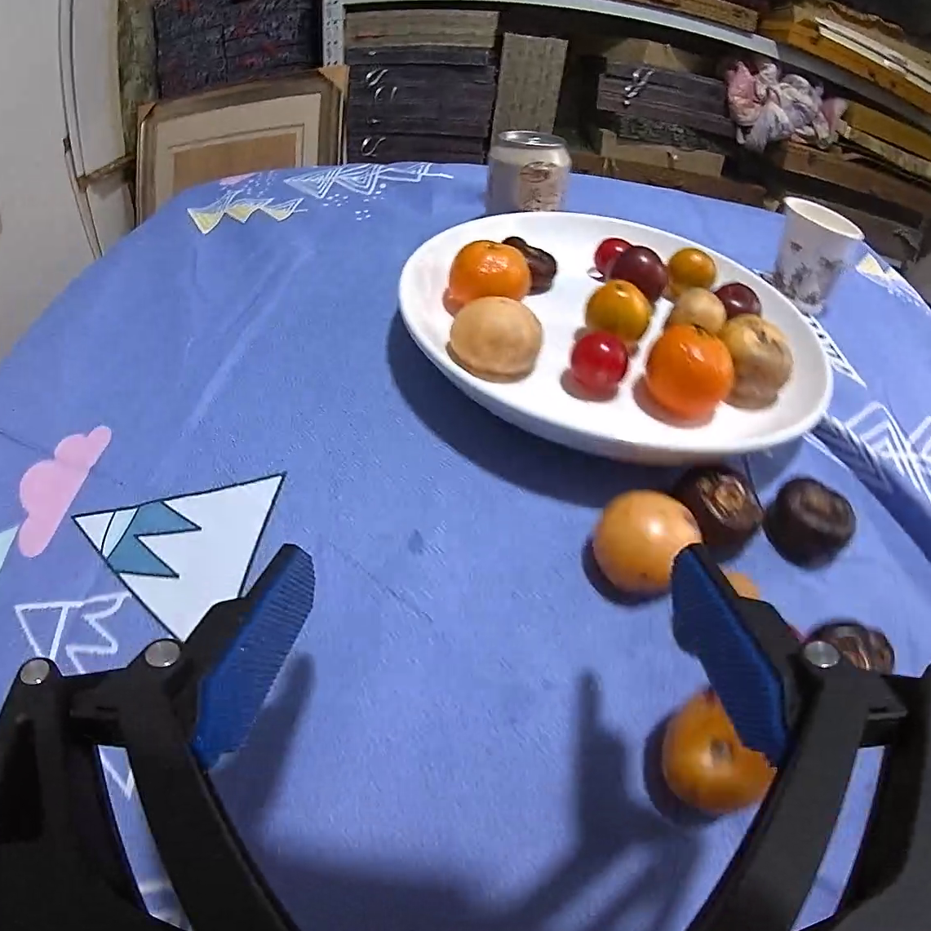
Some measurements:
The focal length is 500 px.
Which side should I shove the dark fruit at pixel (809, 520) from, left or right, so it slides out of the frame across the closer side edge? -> left
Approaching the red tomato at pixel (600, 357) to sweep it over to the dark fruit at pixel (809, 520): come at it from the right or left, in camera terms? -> left
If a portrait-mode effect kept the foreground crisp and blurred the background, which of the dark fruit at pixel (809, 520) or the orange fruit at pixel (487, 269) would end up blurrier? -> the orange fruit
